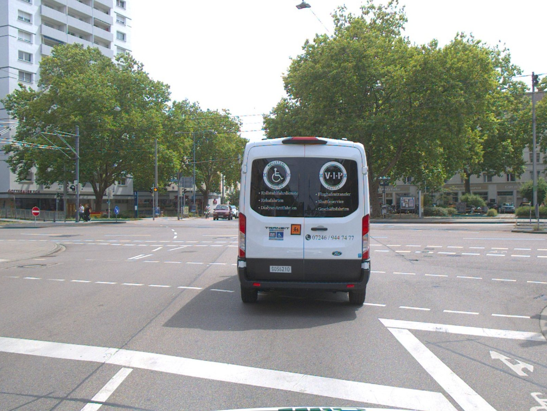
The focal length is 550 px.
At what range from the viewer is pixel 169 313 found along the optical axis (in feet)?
26.3

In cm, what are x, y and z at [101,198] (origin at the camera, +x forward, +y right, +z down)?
(7792, -2402, -89)

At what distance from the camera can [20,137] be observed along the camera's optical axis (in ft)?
244

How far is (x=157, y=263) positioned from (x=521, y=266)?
929cm

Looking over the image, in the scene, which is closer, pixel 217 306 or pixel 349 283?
pixel 349 283

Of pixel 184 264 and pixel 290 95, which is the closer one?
pixel 184 264

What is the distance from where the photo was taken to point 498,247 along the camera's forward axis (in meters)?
17.5

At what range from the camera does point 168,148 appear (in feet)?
243

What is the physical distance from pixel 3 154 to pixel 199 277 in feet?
252

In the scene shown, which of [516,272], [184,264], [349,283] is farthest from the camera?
[184,264]

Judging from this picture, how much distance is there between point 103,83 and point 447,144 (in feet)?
148

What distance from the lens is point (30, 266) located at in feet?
48.6

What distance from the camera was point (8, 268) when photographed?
1461 centimetres

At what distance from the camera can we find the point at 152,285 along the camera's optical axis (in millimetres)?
10804

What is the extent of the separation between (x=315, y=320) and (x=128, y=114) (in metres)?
67.9

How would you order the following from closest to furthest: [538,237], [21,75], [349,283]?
[349,283] < [538,237] < [21,75]

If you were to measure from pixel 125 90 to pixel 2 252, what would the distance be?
180 feet

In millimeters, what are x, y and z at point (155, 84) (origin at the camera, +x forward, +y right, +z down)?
(76601, -16257, -15823)

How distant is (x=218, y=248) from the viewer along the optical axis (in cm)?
1895

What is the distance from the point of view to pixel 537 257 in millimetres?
14675

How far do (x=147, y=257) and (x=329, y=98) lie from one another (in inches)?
1469

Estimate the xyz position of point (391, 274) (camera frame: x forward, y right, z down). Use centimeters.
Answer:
(1218, 261, 145)
